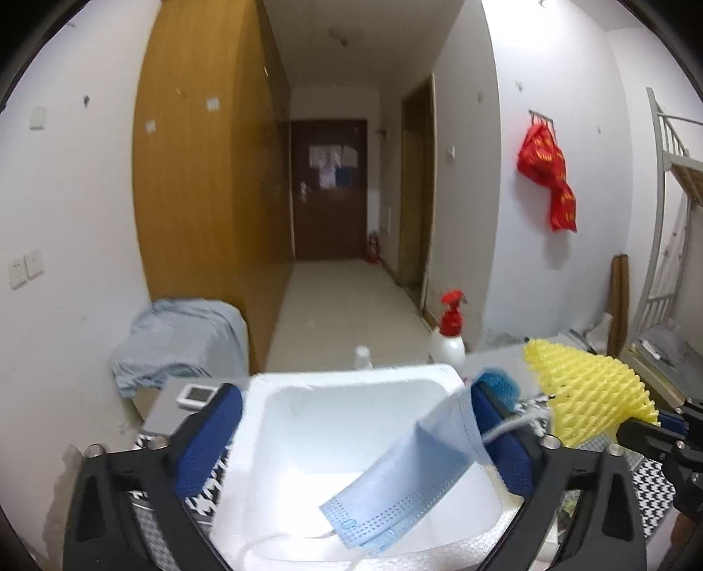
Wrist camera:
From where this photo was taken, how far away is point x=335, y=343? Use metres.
The depth is 1.911 m.
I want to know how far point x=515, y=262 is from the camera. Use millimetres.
Looks like 1256 mm.
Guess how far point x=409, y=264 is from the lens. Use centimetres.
That's 282.2 cm.
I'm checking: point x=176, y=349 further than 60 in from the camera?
No.
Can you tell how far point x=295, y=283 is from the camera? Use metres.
Estimated at 3.001 m.
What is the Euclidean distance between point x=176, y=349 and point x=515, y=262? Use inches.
The distance is about 65.5 in.
